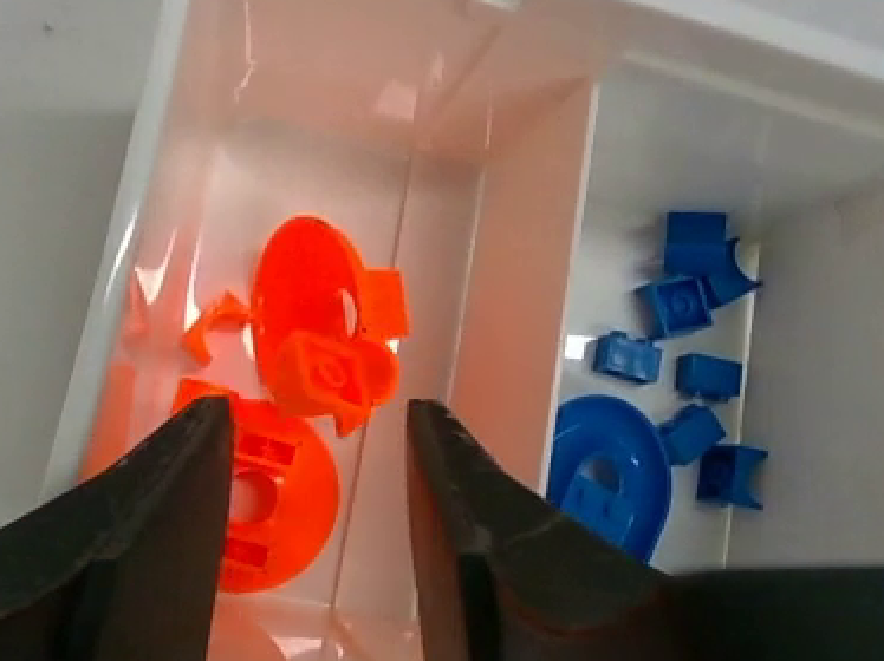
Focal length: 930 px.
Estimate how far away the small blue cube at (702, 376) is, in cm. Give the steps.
True size ≈ 1.8 cm
Edges: (678, 374), (741, 381)
Apparent size = √((741 - 678)² + (381 - 374)²) = 63 px
Depth = focal length · true size / apparent size = 930 · 1.8 / 63 = 26.6 cm
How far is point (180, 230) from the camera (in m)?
0.220
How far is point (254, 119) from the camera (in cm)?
23.6
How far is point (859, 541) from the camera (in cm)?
20.9
